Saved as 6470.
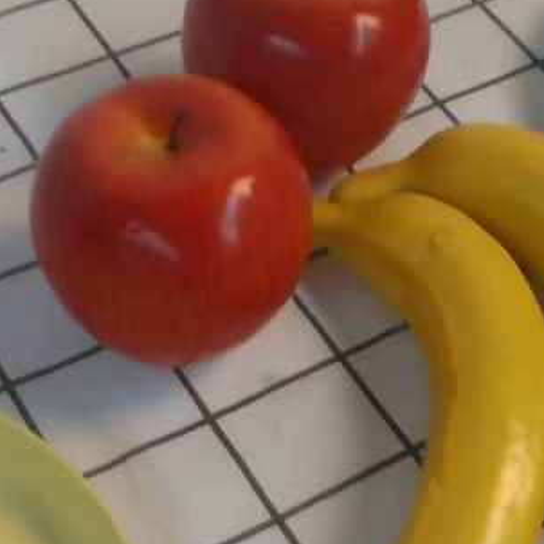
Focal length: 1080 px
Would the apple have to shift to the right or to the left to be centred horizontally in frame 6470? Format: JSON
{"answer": "right"}
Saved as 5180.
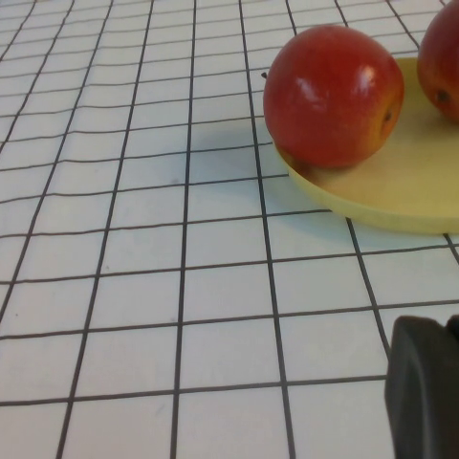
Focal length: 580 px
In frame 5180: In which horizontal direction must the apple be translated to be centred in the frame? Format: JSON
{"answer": "left"}
